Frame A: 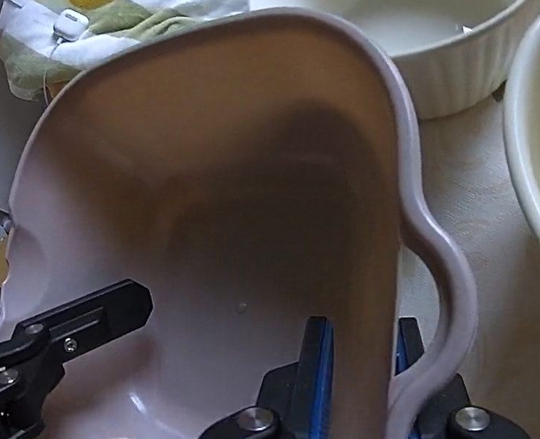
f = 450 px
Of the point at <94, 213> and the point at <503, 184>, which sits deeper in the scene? My answer is the point at <94, 213>.
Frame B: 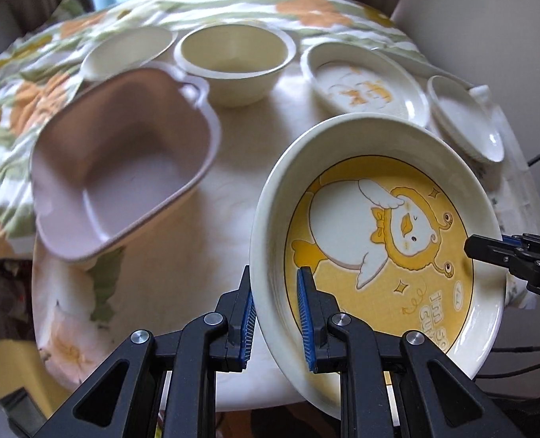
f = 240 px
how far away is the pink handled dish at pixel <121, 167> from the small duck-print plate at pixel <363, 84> Looks like 32.5 centimeters.
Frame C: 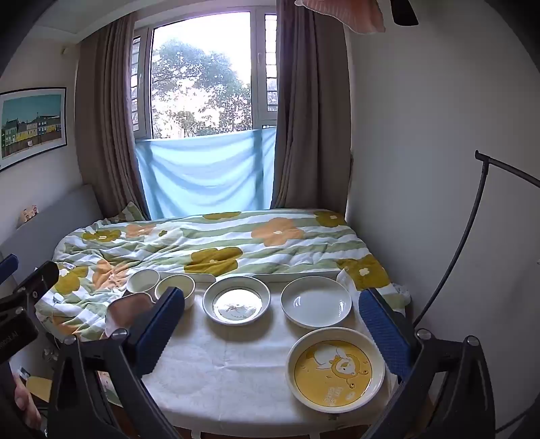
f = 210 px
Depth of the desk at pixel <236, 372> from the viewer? The depth is 34.3 centimeters.
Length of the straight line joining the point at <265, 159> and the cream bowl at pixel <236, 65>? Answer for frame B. It's about 13.1 centimeters.
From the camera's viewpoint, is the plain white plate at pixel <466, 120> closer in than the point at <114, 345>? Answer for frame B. nope
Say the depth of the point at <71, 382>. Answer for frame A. Maybe 15.8 centimeters.
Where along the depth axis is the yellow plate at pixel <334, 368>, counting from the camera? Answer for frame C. It's roughly 32.5 centimeters from the lens.
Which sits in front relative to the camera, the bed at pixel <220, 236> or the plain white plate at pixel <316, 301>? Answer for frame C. The plain white plate is closest.
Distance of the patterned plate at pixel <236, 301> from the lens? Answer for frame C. Close to 52.6 centimeters.
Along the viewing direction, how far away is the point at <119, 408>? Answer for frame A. Its depth is about 16.5 centimeters.
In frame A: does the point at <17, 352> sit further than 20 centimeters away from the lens nope
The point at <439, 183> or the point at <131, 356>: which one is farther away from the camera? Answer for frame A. The point at <131, 356> is farther.
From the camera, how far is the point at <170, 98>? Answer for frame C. Maybe 133.4 centimeters.
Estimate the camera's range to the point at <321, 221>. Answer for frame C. Close to 129.6 centimeters.
